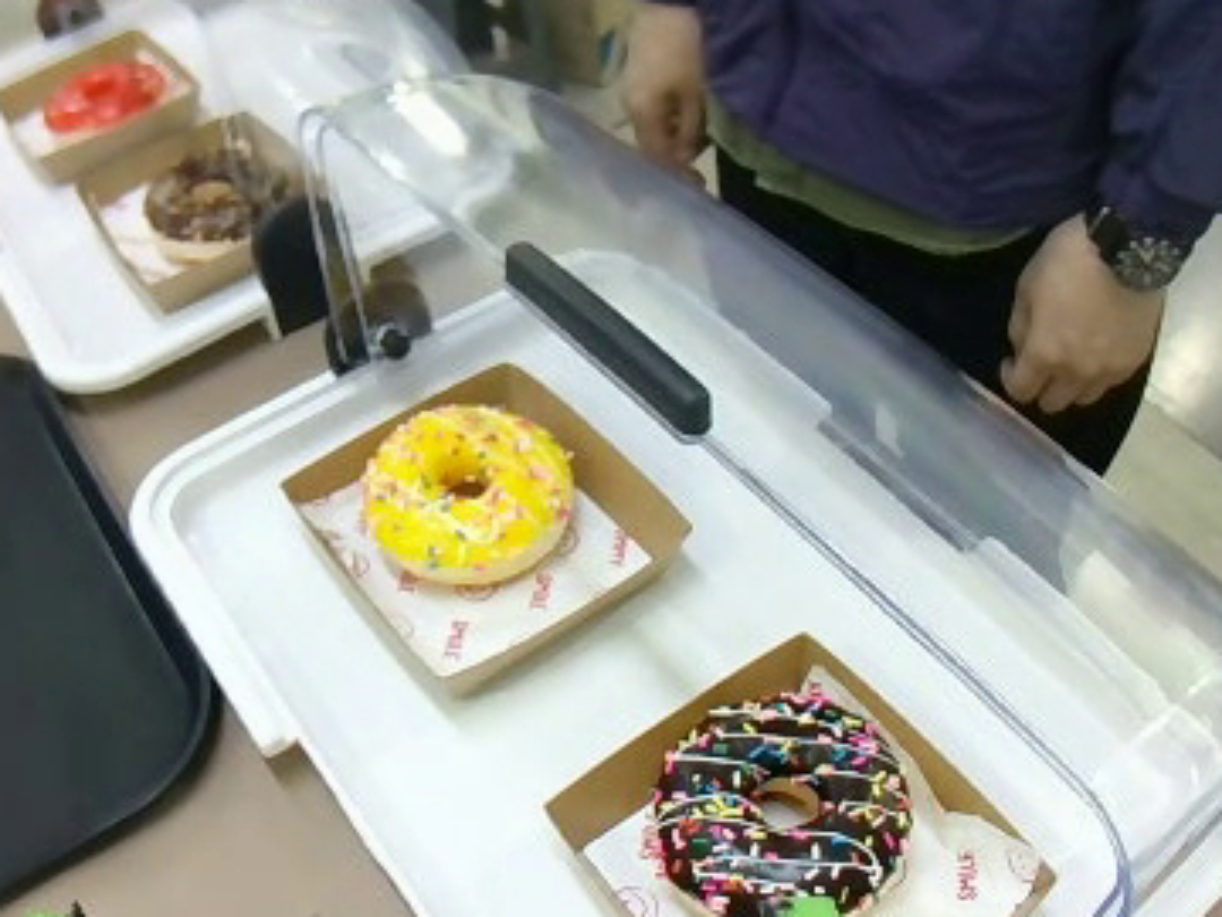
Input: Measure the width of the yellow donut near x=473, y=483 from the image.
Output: 9.2 centimeters
